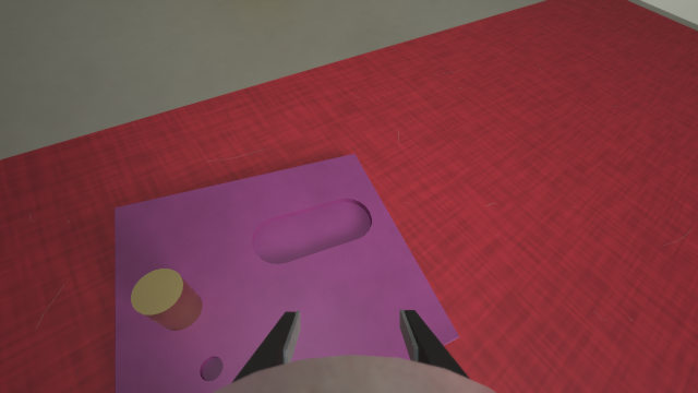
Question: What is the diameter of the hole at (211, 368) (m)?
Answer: 0.012

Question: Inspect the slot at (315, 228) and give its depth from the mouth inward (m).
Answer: 0.005

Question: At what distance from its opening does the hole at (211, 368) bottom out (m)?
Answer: 0.005

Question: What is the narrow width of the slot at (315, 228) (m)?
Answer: 0.037

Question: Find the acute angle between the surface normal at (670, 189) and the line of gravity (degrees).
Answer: 0

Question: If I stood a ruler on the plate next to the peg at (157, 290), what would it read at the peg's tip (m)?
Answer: 0.035

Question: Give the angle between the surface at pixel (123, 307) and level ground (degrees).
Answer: 0

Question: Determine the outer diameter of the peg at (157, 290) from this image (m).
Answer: 0.023

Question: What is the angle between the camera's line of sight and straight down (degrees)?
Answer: 36

